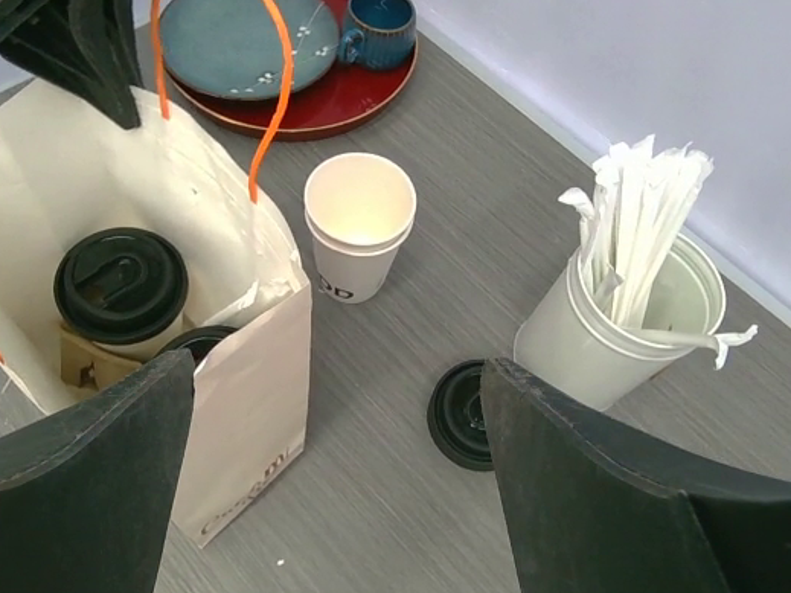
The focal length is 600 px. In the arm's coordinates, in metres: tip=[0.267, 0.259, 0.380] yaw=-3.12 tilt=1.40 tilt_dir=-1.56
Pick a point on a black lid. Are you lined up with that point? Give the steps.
Black lid: pixel (121, 282)
Spot straight below the gripper: (310, 552)
Gap right in the image ≈ -0.134 m
Gap up in the image ≈ 0.149 m
Image right, in the arm's axes = (cos(yaw), sin(yaw)) = (cos(-3.12), sin(-3.12)) = (-1.000, -0.022)
Image up, in the arm's axes = (-sin(yaw), cos(yaw)) = (0.022, -1.000)
Move = gap right × image right + gap up × image up = -0.134 × (-1.000, -0.022) + 0.149 × (0.022, -1.000) = (0.137, -0.146) m
New position = tip + move = (0.267, 0.259) + (0.137, -0.146) = (0.404, 0.113) m
Distance to move = √(0.137² + (-0.146)²) = 0.200 m
Lined up (within 0.02 m)? 0.200 ≥ 0.02, so no
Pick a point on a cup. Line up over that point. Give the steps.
Cup: pixel (361, 198)
Spot straight below the gripper: (310, 552)
Gap right in the image ≈ 0.031 m
Gap up in the image ≈ 0.242 m
Image right, in the arm's axes = (cos(yaw), sin(yaw)) = (cos(-3.12), sin(-3.12)) = (-1.000, -0.022)
Image up, in the arm's axes = (-sin(yaw), cos(yaw)) = (0.022, -1.000)
Move = gap right × image right + gap up × image up = 0.031 × (-1.000, -0.022) + 0.242 × (0.022, -1.000) = (-0.026, -0.243) m
New position = tip + move = (0.267, 0.259) + (-0.026, -0.243) = (0.241, 0.016) m
Distance to move = √((-0.026)² + (-0.243)²) = 0.244 m
Lined up before moving (within 0.02 m)? 0.244 ≥ 0.02, so no
